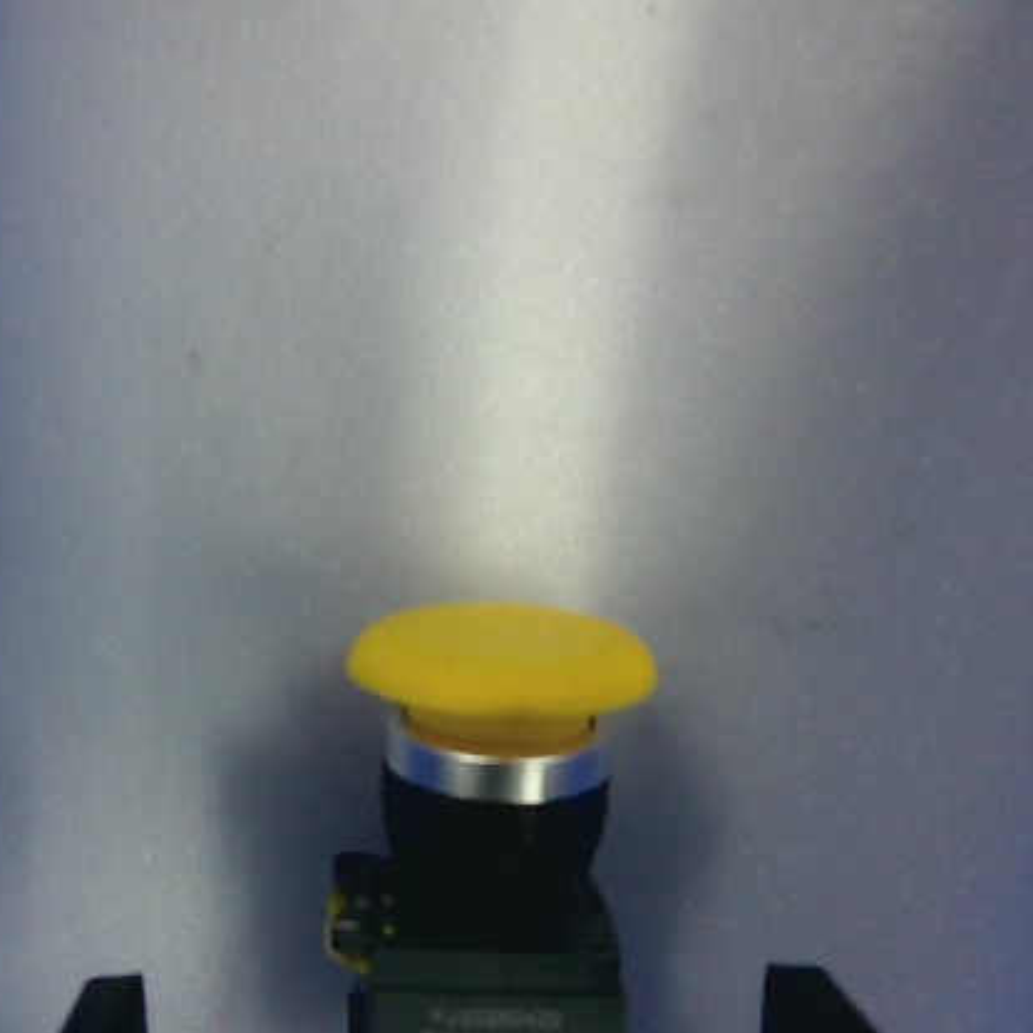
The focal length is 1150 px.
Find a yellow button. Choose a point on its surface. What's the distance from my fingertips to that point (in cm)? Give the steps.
Where the fingertips would meet: at (450, 1011), depth ≈ 16.0 cm
Yellow button: at (485, 676), depth ≈ 14.2 cm
Ahead = object depth - fingertip depth = 14.2 - 16.0 = -1.8 cm
Right of the fingertips ≈ 0.3 cm
Down from the fingertips ≈ -4.8 cm
Straight-line distance = sqrt(ahead^2 + right^2 + down^2) = sqrt((-1.8)^2 + 0.3^2 + (-4.8)^2) = 5.1 cm
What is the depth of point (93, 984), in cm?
14.4
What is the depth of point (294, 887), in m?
0.175
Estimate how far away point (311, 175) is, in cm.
15.9
